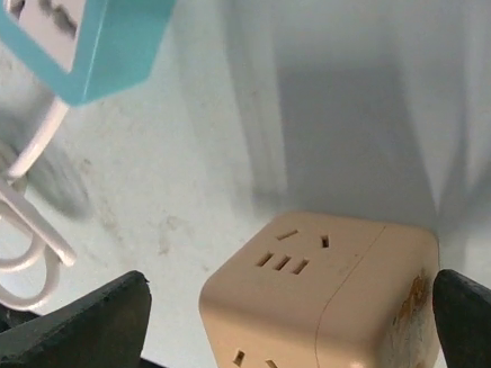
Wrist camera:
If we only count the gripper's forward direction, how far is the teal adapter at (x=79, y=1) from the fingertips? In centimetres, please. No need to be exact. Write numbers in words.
six centimetres
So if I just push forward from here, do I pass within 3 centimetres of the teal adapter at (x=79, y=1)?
no
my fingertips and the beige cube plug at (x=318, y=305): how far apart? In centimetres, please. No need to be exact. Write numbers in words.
two centimetres
